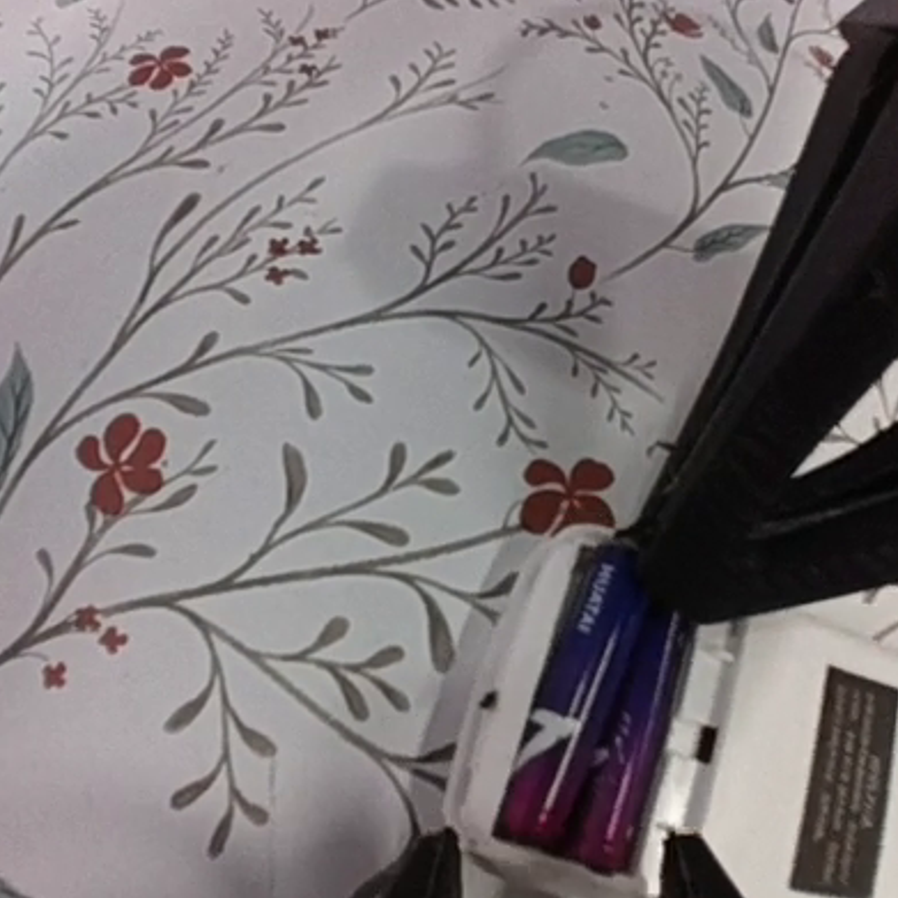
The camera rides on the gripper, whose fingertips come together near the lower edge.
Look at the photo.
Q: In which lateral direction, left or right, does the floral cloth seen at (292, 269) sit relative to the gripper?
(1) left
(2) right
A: 1
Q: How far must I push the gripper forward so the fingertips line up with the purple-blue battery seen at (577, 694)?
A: 1.8 cm
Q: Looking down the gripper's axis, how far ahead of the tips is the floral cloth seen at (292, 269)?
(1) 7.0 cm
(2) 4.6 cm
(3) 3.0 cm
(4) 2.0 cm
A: 1
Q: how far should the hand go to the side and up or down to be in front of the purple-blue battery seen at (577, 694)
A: right by 0.2 cm, up by 1.5 cm
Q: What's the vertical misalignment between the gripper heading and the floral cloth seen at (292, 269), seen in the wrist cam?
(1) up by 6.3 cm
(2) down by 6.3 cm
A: 1
